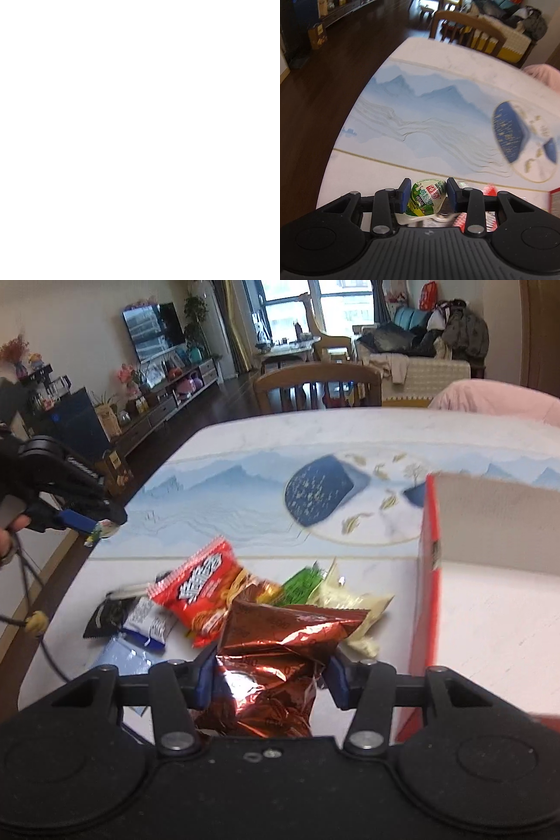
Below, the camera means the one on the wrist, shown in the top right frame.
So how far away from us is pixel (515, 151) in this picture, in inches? around 12.9 in
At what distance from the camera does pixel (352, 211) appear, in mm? around 73 mm
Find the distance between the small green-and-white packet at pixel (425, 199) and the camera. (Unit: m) around 0.131 m
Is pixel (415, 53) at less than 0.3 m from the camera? no
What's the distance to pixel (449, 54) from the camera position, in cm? around 46.5 cm
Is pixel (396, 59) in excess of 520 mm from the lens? no
